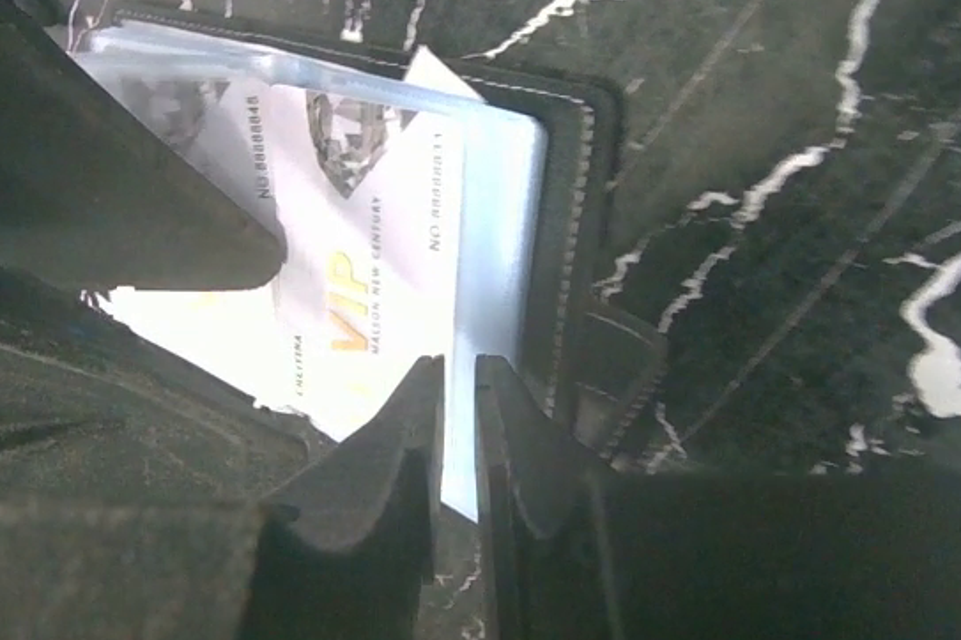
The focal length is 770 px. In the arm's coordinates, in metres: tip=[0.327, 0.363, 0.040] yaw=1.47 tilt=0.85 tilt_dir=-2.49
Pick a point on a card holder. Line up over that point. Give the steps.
Card holder: at (595, 350)
Where the gripper would land: (511, 340)
Error right in the picture ≈ 0.018 m
Error up in the picture ≈ 0.001 m
Picture right, in the arm's axes = (cos(yaw), sin(yaw)) = (cos(1.47), sin(1.47)) = (0.101, 0.995)
Picture up, in the arm's axes = (-sin(yaw), cos(yaw)) = (-0.995, 0.101)
Move = error right × picture right + error up × picture up = 0.018 × (0.101, 0.995) + 0.001 × (-0.995, 0.101) = (0.001, 0.018) m
Goal = tip + move = (0.327, 0.363) + (0.001, 0.018) = (0.328, 0.381) m
Length of the move = √(0.001² + 0.018²) = 0.018 m
Already lined up (within 0.02 m)? 0.018 < 0.02, so yes
